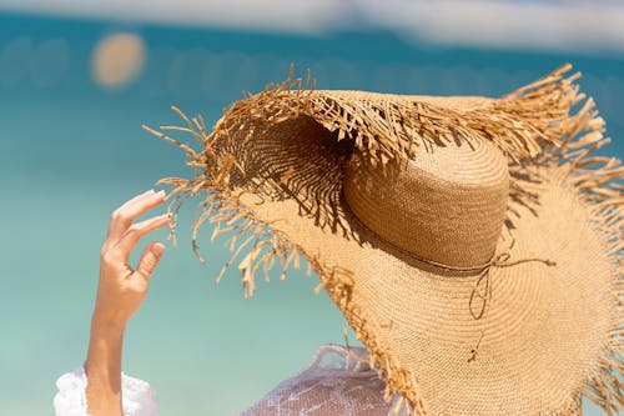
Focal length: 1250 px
Estimate the distance that separates the lace trim on sleeve at 78,395 and the hat crown at 434,201. [meters]
Around 0.43 m.
Estimate the distance that separates point 463,255 and point 585,294. [meters]
Around 0.25 m.
Estimate the distance that separates point 398,292 and point 280,210. [meters]
Around 0.16 m.
